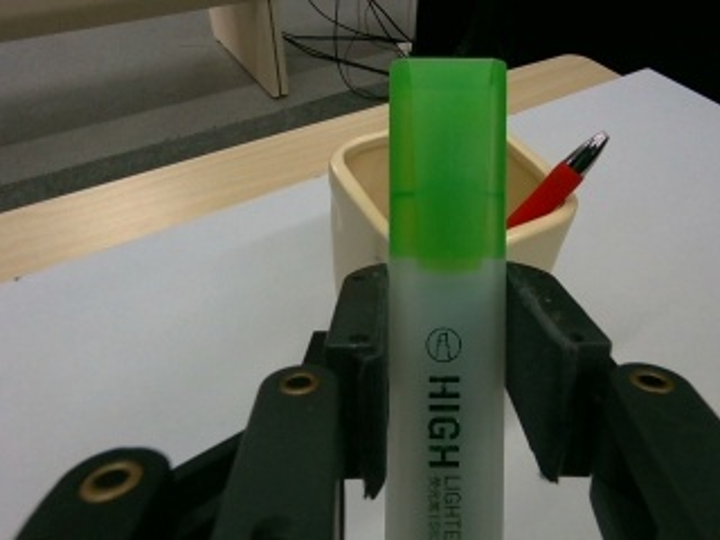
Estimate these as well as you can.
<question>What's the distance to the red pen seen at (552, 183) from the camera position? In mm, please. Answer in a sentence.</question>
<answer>Measured from the camera, the red pen seen at (552, 183) is 181 mm away.</answer>
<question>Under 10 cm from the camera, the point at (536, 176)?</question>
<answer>No</answer>
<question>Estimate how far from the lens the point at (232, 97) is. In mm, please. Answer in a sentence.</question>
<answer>The depth of the point at (232, 97) is 1763 mm.</answer>
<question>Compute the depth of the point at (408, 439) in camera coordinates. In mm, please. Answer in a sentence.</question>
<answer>The point at (408, 439) is at a depth of 86 mm.</answer>
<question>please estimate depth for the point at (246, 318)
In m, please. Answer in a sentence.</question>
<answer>The range from the camera to the point at (246, 318) is 0.289 m.</answer>
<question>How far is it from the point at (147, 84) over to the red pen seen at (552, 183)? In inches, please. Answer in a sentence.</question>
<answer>The straight-line distance between the point at (147, 84) and the red pen seen at (552, 183) is 76.6 in.</answer>
